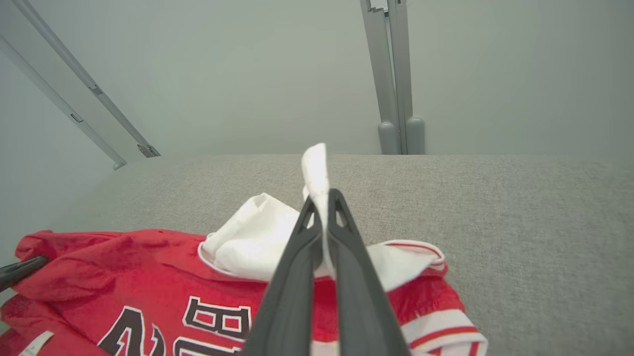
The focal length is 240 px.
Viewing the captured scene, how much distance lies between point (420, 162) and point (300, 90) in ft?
1.18

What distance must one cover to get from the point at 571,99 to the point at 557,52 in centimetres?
8.7

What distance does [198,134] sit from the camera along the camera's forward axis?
757mm

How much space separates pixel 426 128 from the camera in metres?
0.52

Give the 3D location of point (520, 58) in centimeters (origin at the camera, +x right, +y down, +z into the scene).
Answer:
(32.0, -18.5, 37.1)

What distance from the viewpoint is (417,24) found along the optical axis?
0.39m

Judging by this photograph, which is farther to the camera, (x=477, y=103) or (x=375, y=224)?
(x=477, y=103)

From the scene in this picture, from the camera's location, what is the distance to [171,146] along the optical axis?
854 millimetres

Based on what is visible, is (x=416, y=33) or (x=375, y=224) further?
(x=416, y=33)

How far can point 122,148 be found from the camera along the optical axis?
2.785 ft

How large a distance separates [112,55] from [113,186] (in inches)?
16.61

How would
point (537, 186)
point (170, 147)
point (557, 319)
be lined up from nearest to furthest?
point (557, 319) → point (537, 186) → point (170, 147)

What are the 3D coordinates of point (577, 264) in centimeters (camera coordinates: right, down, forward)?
(16.5, 5.7, 14.7)

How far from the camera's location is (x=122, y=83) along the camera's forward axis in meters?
0.70

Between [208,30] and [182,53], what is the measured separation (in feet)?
0.36

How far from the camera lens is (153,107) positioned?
73.4cm

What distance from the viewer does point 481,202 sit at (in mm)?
202
